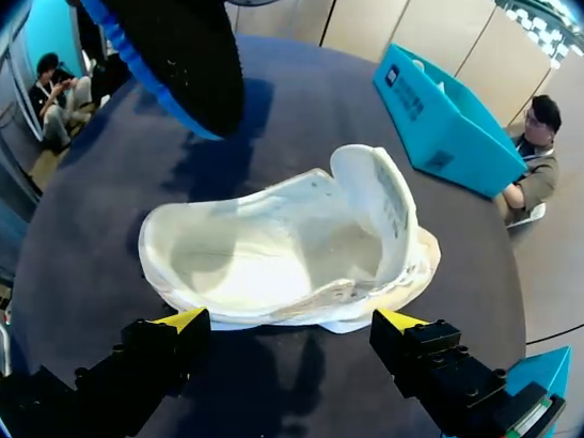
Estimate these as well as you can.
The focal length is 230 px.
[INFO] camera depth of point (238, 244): 17.9 centimeters
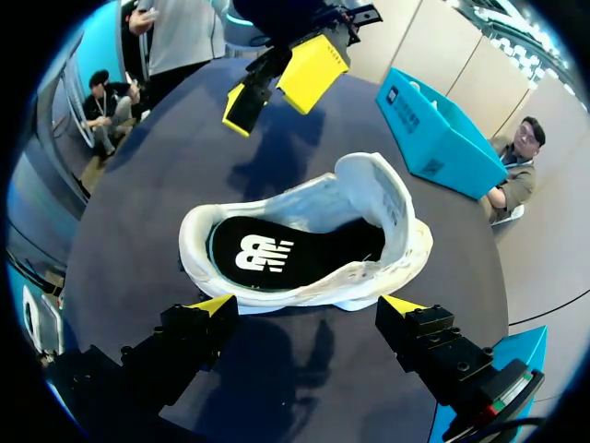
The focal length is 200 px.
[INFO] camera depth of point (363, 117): 43.2 centimeters
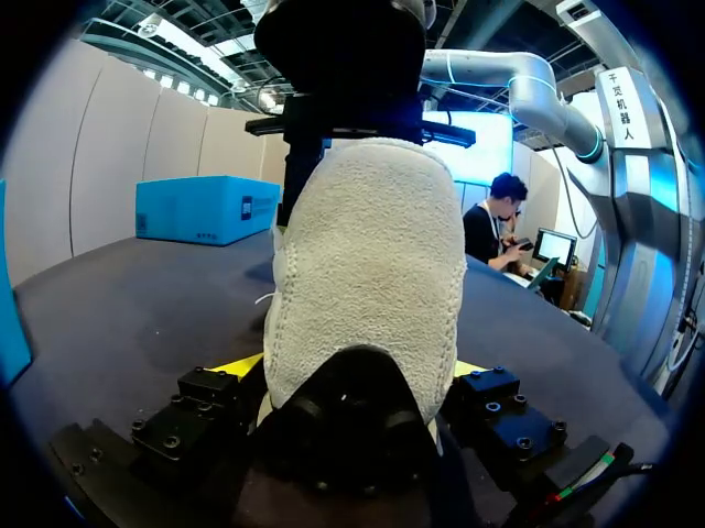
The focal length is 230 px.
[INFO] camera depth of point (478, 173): 150.5 centimeters
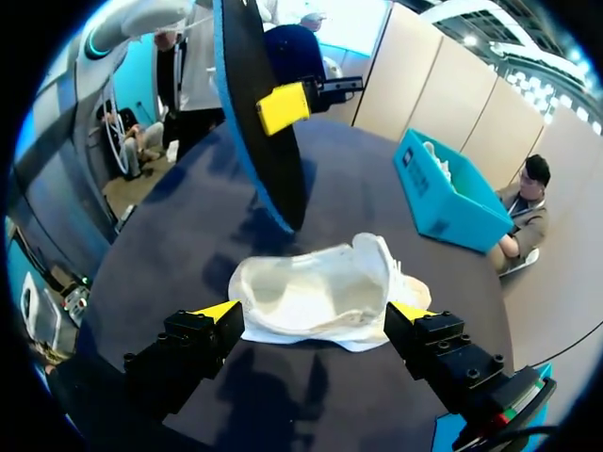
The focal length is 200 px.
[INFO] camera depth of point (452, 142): 176.1 centimeters
